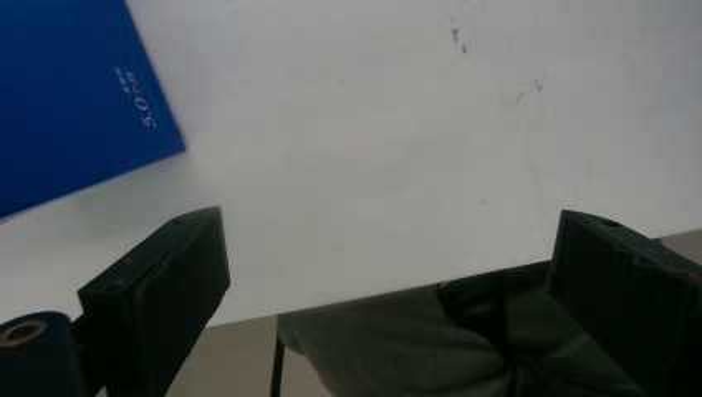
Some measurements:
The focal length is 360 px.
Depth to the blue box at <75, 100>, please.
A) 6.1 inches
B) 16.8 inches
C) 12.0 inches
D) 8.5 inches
A)
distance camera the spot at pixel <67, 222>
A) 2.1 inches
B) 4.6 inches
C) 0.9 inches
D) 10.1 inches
D)
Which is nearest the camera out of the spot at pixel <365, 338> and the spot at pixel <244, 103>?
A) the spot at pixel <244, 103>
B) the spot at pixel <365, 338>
A)
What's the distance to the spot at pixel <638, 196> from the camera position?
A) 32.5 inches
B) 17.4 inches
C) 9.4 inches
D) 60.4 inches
C)
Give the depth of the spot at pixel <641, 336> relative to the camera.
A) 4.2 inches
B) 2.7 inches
B)
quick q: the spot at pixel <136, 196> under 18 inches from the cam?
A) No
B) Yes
B)
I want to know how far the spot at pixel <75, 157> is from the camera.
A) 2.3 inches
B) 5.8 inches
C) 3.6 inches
B)
